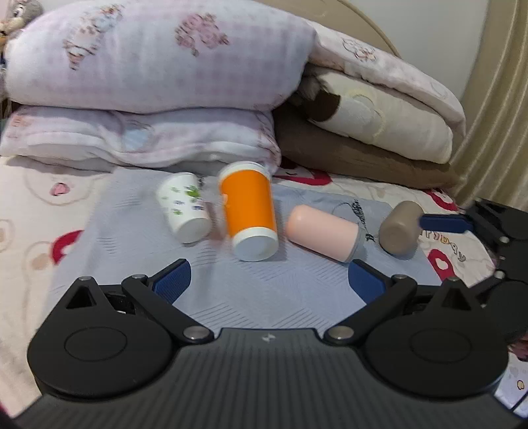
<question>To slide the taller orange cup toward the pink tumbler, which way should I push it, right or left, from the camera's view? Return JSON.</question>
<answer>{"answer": "right"}</answer>
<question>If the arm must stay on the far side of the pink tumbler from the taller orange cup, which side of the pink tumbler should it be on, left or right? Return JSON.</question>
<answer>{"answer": "right"}</answer>
